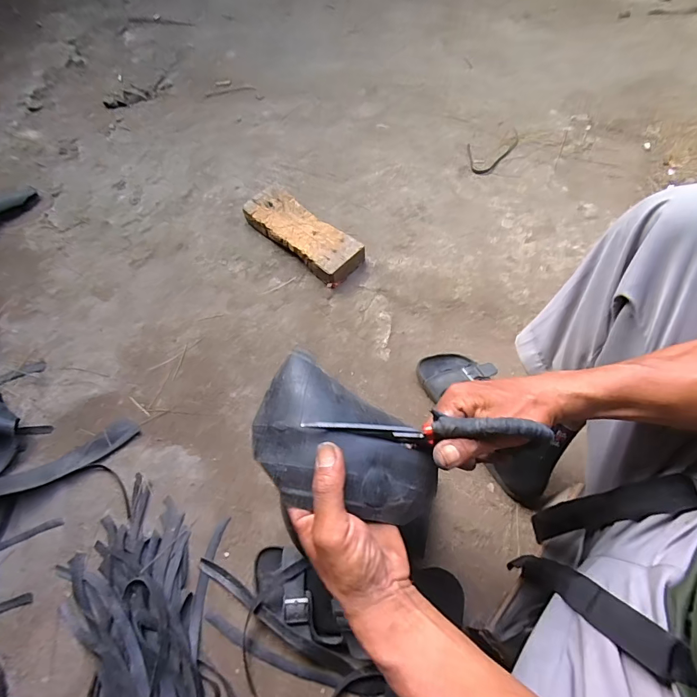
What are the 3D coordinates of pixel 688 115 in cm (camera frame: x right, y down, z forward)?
(94.1, -64.6, 109.2)

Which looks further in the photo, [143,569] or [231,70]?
[231,70]

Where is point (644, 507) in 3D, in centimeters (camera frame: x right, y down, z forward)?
(28.9, 15.5, 38.4)

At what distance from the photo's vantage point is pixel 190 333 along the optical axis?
2.638ft

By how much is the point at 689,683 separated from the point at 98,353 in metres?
0.93

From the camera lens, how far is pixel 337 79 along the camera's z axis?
1109 millimetres

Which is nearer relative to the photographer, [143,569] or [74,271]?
[143,569]

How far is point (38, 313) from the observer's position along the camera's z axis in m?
0.83

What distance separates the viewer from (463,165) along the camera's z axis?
0.99m

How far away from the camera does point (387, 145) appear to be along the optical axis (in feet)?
3.37

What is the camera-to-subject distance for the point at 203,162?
1.02 metres

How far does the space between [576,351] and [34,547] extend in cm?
81.6

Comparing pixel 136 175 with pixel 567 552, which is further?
pixel 136 175

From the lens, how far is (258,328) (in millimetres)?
817

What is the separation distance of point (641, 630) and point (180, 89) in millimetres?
1489

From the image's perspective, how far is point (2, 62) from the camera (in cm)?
121.4

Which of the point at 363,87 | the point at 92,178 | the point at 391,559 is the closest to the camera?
the point at 391,559

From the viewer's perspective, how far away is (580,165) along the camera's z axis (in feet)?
3.33

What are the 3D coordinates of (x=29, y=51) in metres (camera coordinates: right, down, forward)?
(-0.966, -0.898, 1.193)

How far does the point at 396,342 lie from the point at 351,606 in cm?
55.4

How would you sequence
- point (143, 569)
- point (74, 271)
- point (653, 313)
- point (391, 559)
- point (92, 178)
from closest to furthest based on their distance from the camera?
point (391, 559)
point (653, 313)
point (143, 569)
point (74, 271)
point (92, 178)

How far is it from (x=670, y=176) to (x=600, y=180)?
7.99 inches

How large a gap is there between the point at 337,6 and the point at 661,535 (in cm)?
158.3
